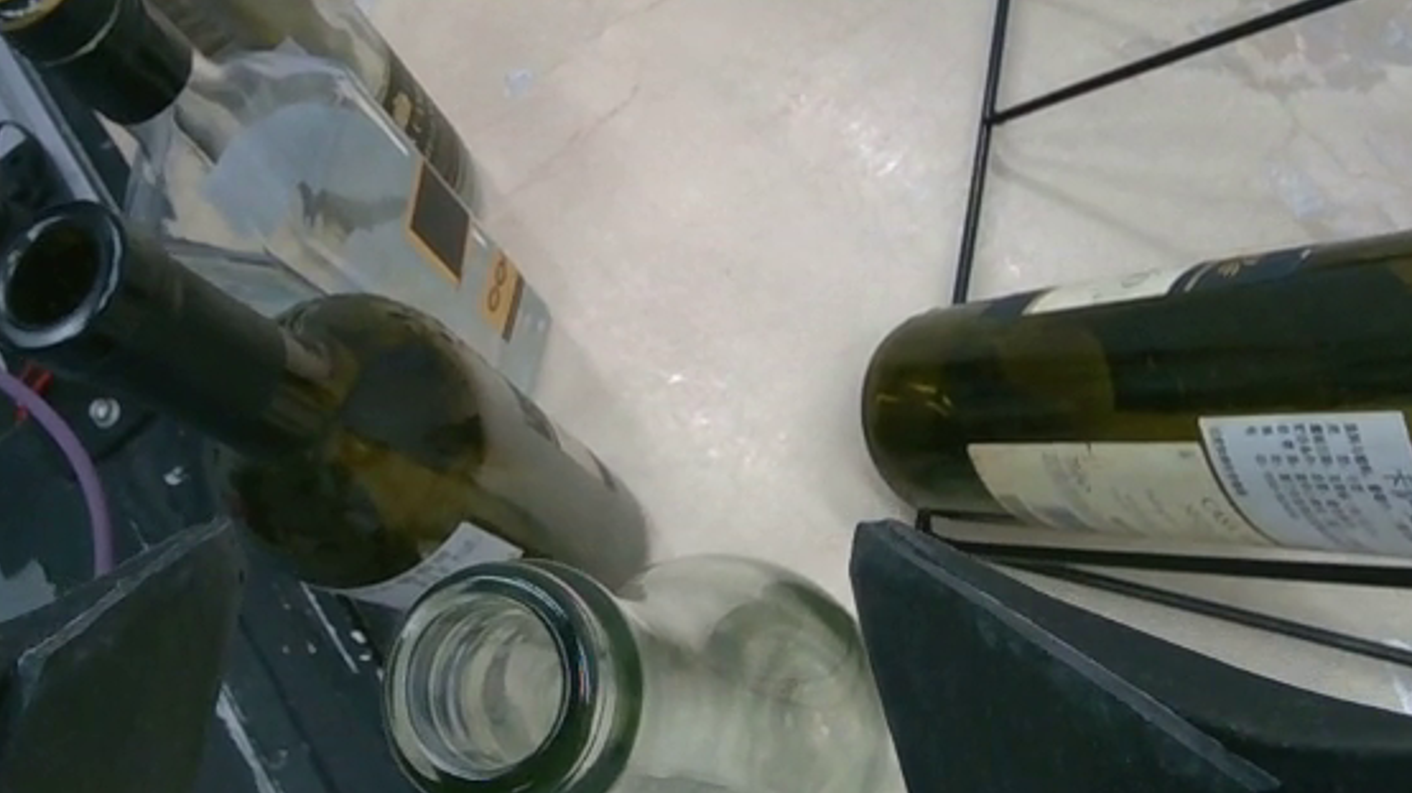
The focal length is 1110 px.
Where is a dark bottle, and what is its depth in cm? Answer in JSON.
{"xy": [1349, 399], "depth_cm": 23.4}
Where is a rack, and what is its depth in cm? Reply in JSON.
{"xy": [1048, 559], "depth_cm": 38.4}
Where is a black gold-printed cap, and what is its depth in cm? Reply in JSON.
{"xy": [59, 3], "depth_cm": 24.1}
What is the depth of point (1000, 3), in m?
0.469
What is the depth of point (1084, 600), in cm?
37.9
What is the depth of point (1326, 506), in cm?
24.4
